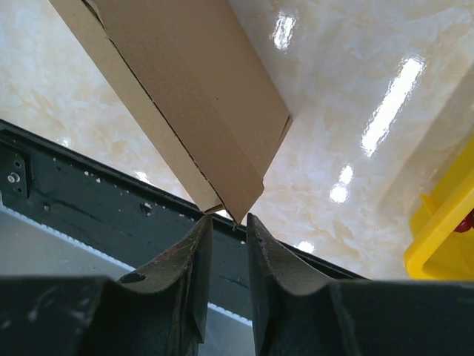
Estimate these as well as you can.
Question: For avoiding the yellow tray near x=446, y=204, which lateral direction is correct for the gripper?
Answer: Left

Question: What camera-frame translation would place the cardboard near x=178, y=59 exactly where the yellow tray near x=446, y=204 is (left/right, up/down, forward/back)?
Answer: Right 6.9 inches, down 3.1 inches, forward 2.1 inches

